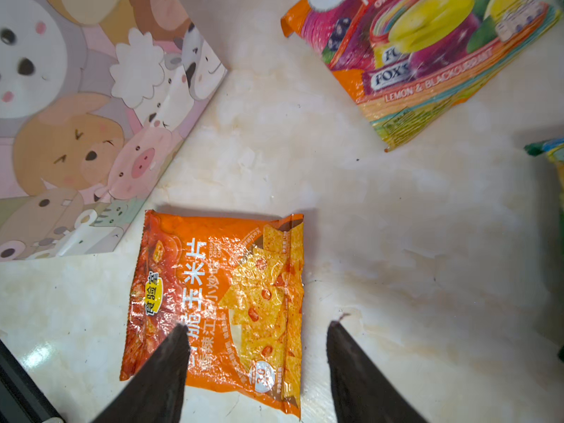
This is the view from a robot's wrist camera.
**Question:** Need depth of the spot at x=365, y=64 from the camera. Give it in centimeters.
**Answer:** 18.6 cm

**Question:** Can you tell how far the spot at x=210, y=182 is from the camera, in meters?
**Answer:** 0.223 m

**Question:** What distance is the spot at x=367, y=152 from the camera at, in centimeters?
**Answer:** 20.3 cm

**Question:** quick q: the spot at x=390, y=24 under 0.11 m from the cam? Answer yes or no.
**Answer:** No

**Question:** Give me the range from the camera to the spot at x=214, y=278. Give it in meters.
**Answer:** 0.190 m

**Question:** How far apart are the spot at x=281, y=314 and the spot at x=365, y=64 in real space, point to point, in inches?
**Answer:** 7.5 in

